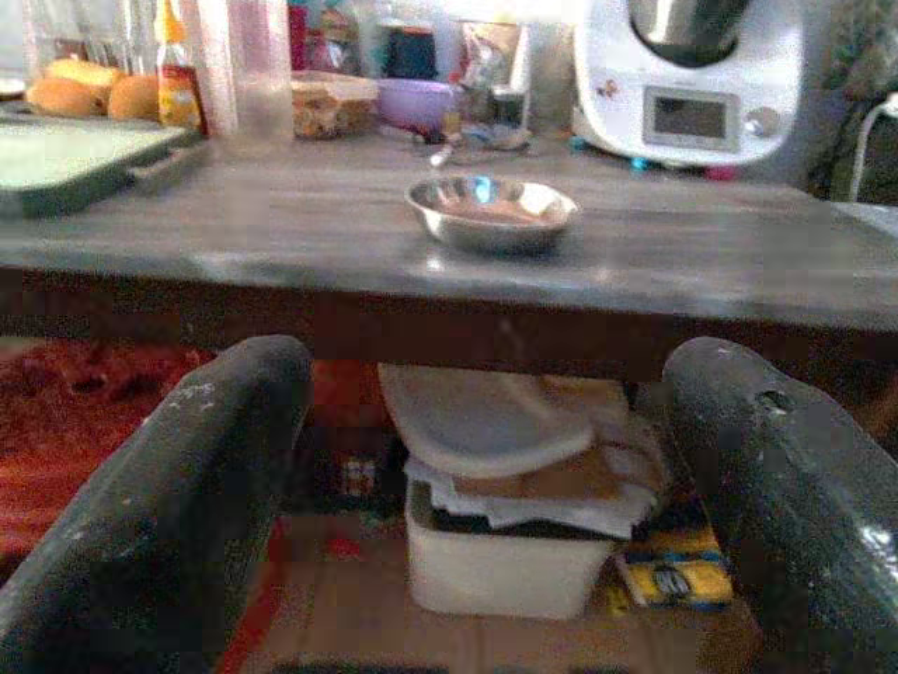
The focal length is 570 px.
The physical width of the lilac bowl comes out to 9.7cm.
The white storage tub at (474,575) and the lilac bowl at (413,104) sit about 67.3cm from each other.
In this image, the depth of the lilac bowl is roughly 77.0cm.
